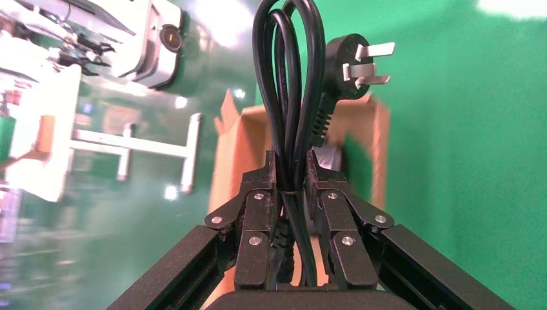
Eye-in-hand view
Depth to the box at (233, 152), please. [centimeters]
I'd say 37.7 centimeters.
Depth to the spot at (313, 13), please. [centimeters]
I'd say 12.5 centimeters.
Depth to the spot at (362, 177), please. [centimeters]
I'd say 31.4 centimeters.
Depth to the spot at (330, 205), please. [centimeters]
I'd say 11.5 centimeters.
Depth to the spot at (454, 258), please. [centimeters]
I'd say 25.9 centimeters.
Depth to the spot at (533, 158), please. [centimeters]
I'd say 23.1 centimeters.
